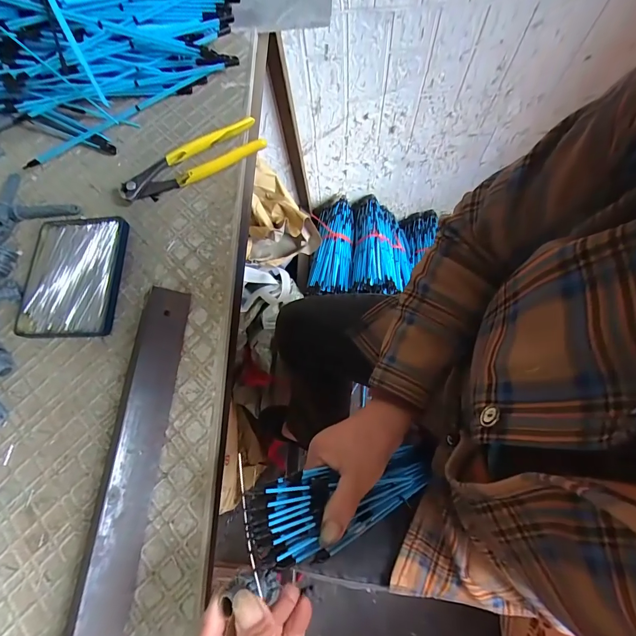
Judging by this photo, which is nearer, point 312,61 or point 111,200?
point 111,200

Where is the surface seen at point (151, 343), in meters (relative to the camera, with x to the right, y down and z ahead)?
(-0.151, 0.024, 0.323)

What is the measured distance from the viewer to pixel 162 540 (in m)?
0.29

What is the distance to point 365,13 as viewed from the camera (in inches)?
23.08

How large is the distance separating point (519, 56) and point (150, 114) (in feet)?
2.12

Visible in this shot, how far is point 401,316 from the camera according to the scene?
0.35 m

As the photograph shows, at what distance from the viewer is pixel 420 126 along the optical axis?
31.86 inches

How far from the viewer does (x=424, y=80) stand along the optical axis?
69.5cm

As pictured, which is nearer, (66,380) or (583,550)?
(583,550)

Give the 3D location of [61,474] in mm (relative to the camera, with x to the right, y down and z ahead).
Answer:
(-226, 137, 313)

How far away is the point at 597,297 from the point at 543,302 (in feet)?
0.10

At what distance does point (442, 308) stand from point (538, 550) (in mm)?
185

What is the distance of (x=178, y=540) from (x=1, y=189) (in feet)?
1.42

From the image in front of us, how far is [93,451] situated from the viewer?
0.32 m

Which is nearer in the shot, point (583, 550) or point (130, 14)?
point (583, 550)

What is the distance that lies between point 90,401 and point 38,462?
0.07 metres

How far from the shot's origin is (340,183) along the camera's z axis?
1014mm

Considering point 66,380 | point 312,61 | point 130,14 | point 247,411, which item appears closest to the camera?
point 66,380

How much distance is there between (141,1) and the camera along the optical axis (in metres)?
0.39

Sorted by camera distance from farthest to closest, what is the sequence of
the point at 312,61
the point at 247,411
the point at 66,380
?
1. the point at 247,411
2. the point at 312,61
3. the point at 66,380

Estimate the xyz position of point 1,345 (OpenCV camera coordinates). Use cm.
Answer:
(-31.5, 2.8, 35.4)

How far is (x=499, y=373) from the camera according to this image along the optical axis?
9.10 inches

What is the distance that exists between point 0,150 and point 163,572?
50.8 centimetres
